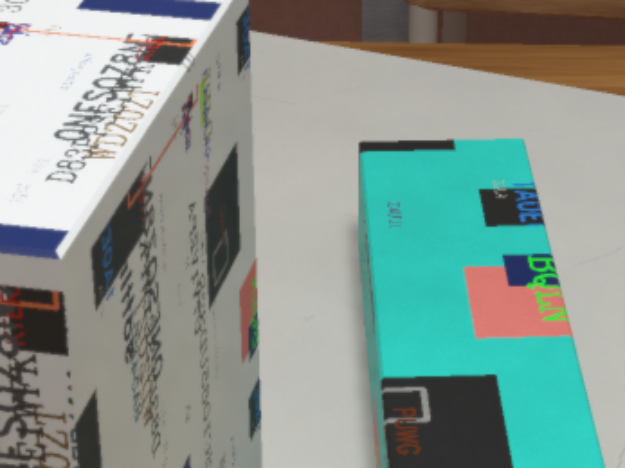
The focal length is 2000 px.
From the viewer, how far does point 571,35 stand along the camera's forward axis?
290.0 cm

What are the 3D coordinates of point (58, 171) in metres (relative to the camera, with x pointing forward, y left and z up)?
(0.273, 0.034, 0.008)

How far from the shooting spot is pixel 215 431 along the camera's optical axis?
1.130ft

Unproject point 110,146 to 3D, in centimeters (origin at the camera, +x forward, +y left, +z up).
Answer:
(27.9, 2.8, 1.2)

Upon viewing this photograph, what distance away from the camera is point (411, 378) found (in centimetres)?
47.4

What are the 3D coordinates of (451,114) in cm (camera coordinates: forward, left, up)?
(67.8, -4.7, 4.1)

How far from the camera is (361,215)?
1.883 ft

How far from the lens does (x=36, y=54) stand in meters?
0.306

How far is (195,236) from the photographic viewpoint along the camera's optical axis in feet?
1.044

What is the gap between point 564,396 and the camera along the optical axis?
18.36 inches

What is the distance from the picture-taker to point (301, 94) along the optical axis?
0.692 metres

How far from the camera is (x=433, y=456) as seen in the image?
0.447m
